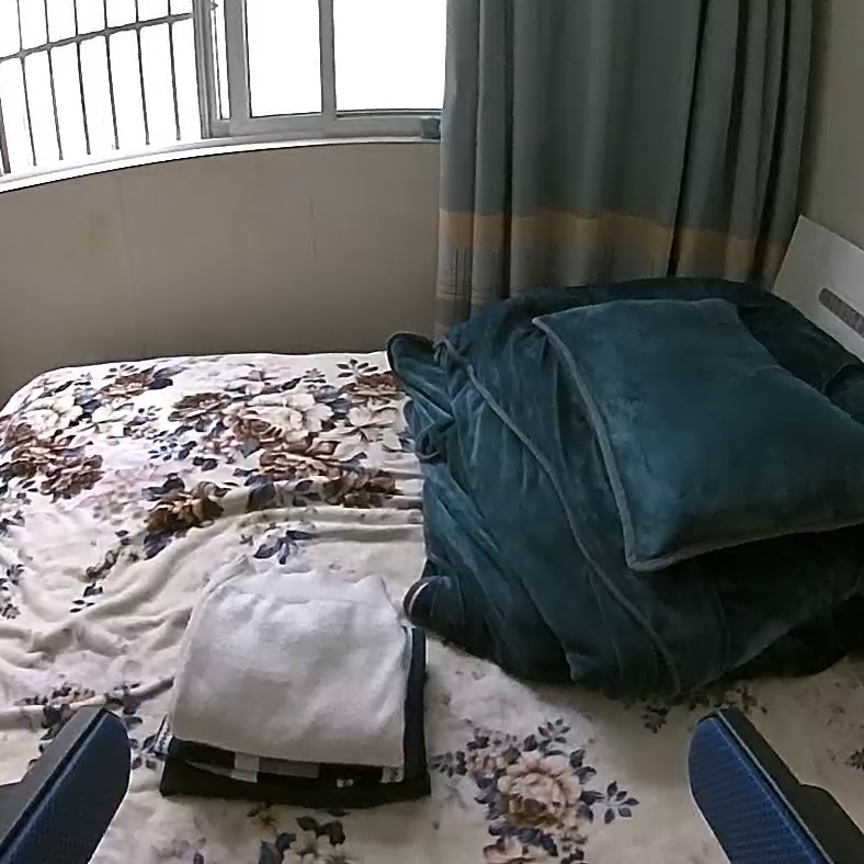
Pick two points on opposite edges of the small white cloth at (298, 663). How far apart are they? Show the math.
Real size ≈ 22.6 cm
Edge pixels: (183, 651), (407, 676)
Size in pixels = √((407 - 183)² + (676 - 651)²) = 225 px
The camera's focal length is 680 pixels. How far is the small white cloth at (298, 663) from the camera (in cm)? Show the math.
Depth = focal length · real size / size in pixels = 680 · 22.6 / 225 = 68.3 cm
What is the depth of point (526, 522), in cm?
75.9
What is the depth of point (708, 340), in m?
0.87
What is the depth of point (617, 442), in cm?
74.4
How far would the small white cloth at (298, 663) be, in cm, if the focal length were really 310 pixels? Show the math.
Depth = focal length · real size / size in pixels = 310 · 22.6 / 225 = 31.1 cm
